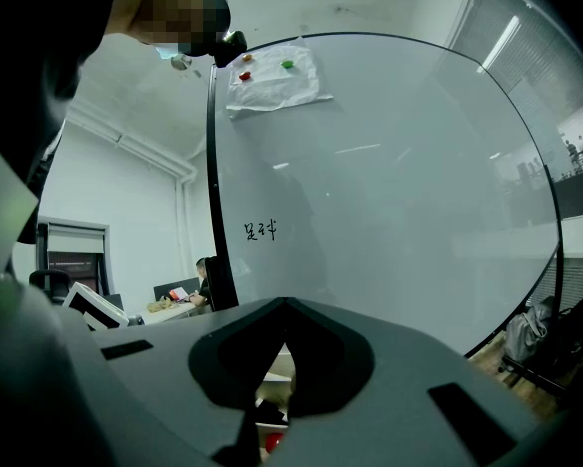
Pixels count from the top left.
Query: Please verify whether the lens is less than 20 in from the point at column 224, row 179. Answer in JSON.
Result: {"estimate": true}
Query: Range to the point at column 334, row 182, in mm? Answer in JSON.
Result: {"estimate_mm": 203}
